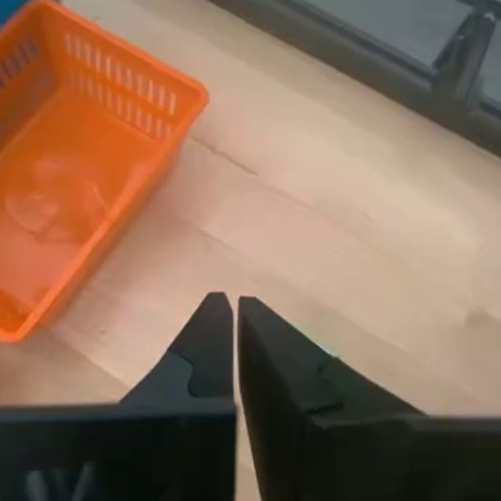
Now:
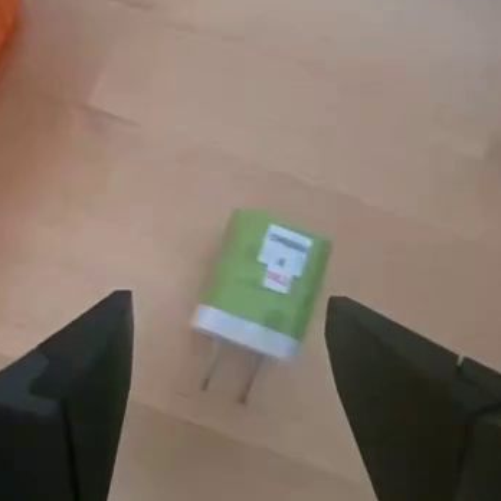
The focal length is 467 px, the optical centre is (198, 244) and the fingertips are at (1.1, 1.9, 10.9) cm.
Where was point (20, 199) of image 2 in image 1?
[147, 280]
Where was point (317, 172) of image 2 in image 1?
[347, 307]
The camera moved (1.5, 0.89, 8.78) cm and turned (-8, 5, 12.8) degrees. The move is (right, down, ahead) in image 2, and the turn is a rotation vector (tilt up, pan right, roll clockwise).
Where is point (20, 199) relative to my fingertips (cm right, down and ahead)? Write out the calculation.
Same point in image 1: (147, 280)
Lens distortion: small
Without the rotation = (147, 280) rotated by (8, -5, -12.8) degrees = (108, 230)
Parallax in x = 108 − 20 = 88 px
Pixels from centre = 108 − 198 = -90 px
Depth = (focal length × move right − pixels from centre × move ahead) / parallax = (467 × 1.5 − (-90) × 8.78) / 88 = (700.5 − (-790.2)) / 88 = 1490.7 / 88 = 16.9 cm
Right of the camera = (x − centre x) × depth / focal length = (20 − 198) × 16.9 / 467 = -6.4 cm
Down from the camera = (y − centre y) × depth / focal length = (199 − 244) × 16.9 / 467 = -1.6 cm
From the fingertips = (right, down, depth) − fingertips = (-6.4, -1.6, 16.9) − (1.1, 1.9, 10.9) = (-7.5, -3.5, 6.0) cm
Between the fingers? no
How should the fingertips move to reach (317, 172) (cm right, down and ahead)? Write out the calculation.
Same point in image 1: (347, 307)
Lens distortion: small
Without the rotation = (347, 307) rotated by (8, -5, -12.8) degrees = (306, 212)
Parallax in y = 212 − 172 = 40 px
Pixels from centre = 212 − 244 = -32 px
Depth = (focal length × move down − pixels from centre × move ahead) / parallax = (467 × 0.89 − (-32) × 8.78) / 40 = (415.63 − (-280.96)) / 40 = 696.59 / 40 = 17.4 cm
Right of the camera = (x − centre x) × depth / focal length = (317 − 198) × 17.4 / 467 = 4.4 cm
Down from the camera = (y − centre y) × depth / focal length = (172 − 244) × 17.4 / 467 = -2.7 cm
From the fingertips = (right, down, depth) − fingertips = (4.4, -2.7, 17.4) − (1.1, 1.9, 10.9) = (3.3, -4.6, 6.5) cm
Between the fingers? no
